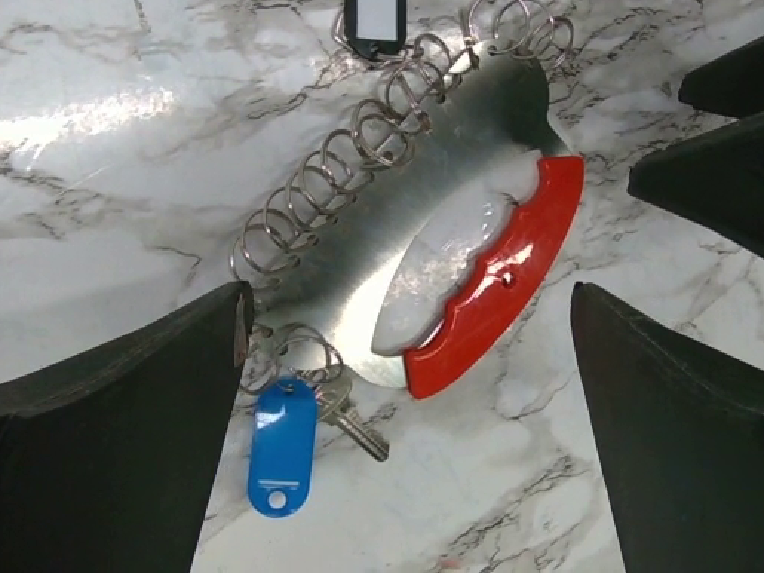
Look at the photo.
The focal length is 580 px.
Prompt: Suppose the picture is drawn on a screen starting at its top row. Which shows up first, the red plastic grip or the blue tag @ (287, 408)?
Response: The red plastic grip

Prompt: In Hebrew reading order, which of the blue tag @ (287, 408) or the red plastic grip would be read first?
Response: The red plastic grip

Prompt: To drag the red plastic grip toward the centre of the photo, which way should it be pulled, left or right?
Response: Left

